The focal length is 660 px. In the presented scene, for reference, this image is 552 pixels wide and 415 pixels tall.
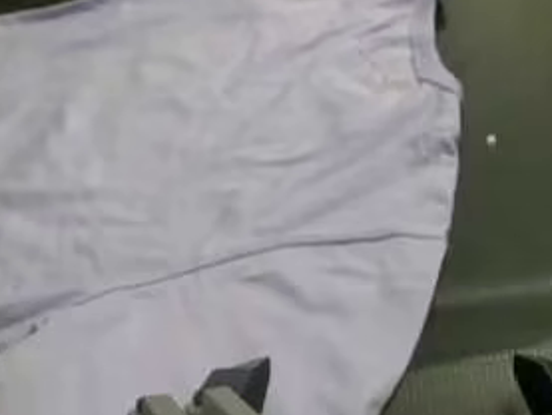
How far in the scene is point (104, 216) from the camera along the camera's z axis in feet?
1.238

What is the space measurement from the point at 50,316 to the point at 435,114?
9.22 inches

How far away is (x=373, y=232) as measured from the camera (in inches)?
12.70

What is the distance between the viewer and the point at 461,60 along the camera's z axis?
1.392ft

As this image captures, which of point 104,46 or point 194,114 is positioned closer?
point 194,114

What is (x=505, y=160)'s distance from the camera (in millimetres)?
343

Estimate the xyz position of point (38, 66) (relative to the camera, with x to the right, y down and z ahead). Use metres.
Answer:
(-0.180, -0.108, 0.531)

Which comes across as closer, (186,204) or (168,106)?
(186,204)

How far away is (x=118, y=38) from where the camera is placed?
0.533 m

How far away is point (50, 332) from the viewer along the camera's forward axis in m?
0.314

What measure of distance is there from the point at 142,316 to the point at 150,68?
0.234 m

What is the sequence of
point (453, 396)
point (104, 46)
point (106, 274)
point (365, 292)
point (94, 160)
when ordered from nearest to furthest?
point (453, 396), point (365, 292), point (106, 274), point (94, 160), point (104, 46)

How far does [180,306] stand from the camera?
1.020 feet

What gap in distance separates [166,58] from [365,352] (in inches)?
11.90

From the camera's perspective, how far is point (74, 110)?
0.473m

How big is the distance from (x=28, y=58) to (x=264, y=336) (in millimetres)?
364

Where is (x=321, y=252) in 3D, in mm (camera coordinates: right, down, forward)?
(23, 22, 321)

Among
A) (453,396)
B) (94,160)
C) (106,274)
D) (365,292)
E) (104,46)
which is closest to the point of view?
(453,396)

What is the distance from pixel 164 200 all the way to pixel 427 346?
0.578ft

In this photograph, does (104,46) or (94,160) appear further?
(104,46)

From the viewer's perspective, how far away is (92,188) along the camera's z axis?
0.401 metres

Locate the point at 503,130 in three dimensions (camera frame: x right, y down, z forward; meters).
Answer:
(0.130, -0.044, 0.362)

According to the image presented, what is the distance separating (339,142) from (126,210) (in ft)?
0.413
